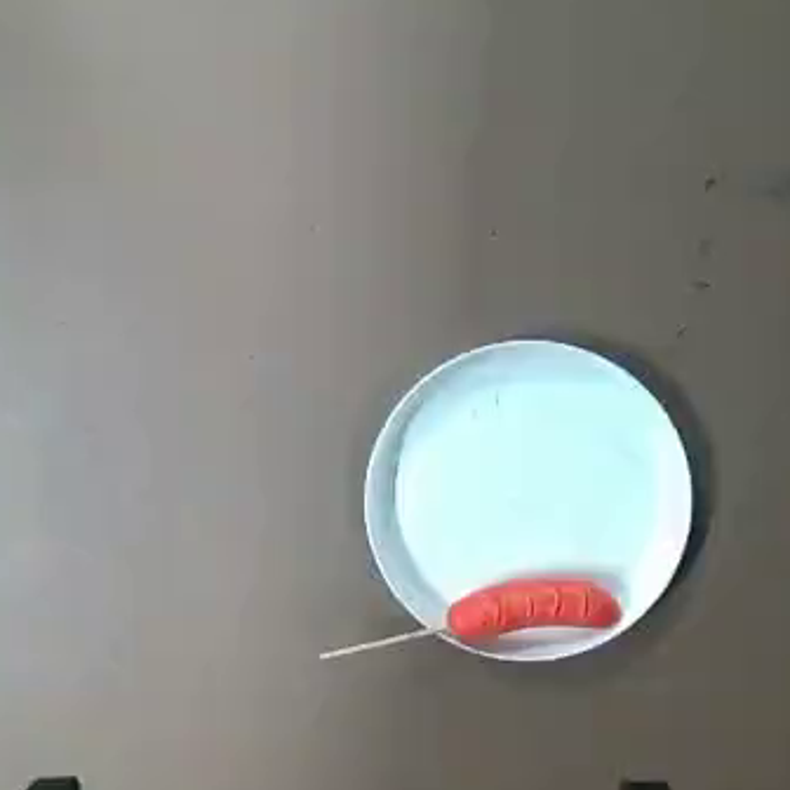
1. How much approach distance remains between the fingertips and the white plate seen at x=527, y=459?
about 14.8 in
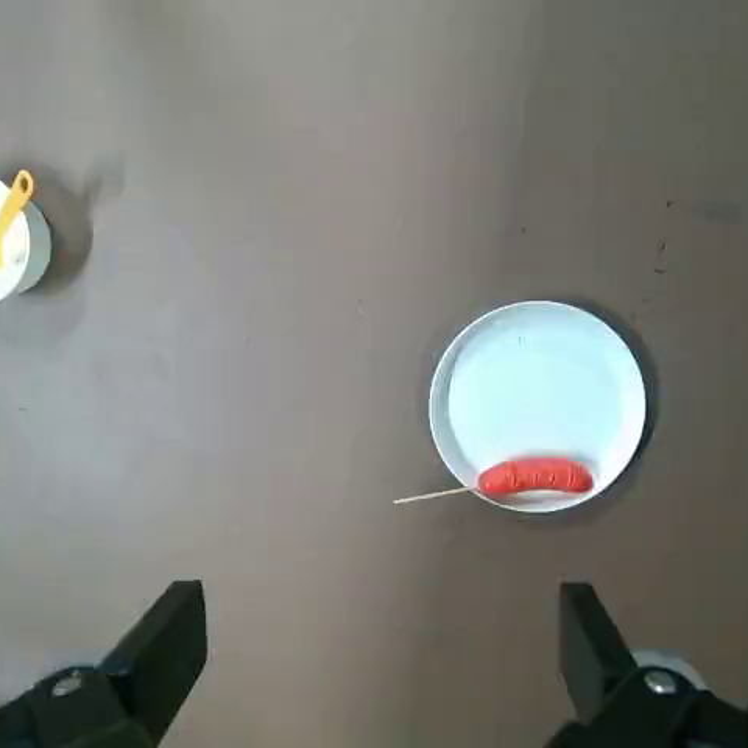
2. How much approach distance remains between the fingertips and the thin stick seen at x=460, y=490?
about 15.1 in
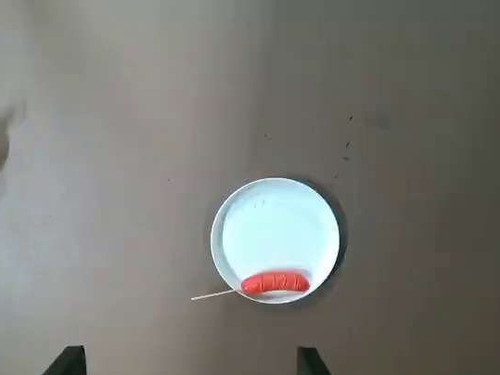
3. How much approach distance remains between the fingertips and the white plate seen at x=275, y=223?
about 14.8 in
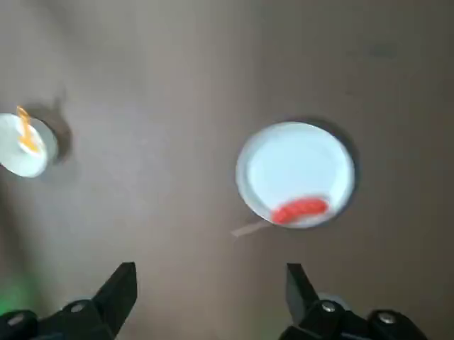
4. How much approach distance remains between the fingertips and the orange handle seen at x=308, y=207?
about 12.0 in
